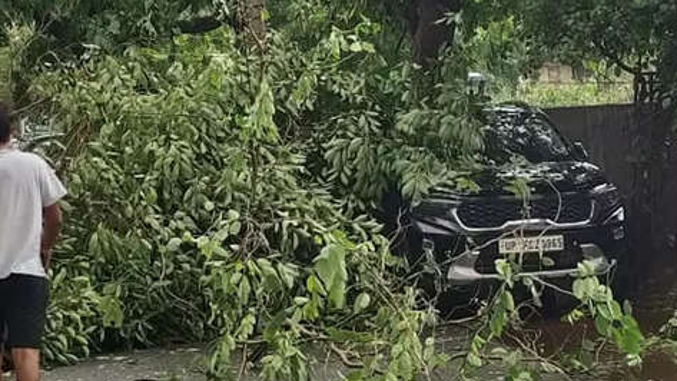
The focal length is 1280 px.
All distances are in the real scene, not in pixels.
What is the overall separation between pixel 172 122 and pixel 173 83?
62 centimetres

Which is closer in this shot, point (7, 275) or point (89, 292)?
point (7, 275)

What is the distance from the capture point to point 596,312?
672 cm

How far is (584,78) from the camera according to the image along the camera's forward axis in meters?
14.8

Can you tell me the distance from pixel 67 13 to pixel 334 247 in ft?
40.0

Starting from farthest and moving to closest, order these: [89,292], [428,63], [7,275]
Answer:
[428,63] → [89,292] → [7,275]

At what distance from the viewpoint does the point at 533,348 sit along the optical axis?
787 cm

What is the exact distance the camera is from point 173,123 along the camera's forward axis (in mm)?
10048

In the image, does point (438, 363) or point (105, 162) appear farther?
point (105, 162)

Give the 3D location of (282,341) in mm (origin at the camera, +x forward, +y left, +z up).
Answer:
(6651, 283, -774)

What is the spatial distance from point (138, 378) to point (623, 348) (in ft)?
11.3

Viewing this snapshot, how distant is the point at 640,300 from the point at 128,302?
4837 mm

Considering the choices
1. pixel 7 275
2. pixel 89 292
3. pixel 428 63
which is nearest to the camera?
pixel 7 275

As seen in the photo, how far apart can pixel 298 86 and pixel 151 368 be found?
7.36 ft

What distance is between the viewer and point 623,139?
15.0 meters

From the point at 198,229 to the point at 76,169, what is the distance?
3.35 feet

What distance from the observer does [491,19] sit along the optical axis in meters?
12.7

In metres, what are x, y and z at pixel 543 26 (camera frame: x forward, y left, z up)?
(11.93, -1.93, 1.55)

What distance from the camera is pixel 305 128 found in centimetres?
1102

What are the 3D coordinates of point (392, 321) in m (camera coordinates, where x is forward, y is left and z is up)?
(6.86, -0.29, -0.70)

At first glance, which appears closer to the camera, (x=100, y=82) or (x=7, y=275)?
(x=7, y=275)

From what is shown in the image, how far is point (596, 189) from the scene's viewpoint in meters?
10.7

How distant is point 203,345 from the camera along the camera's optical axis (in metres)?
9.81
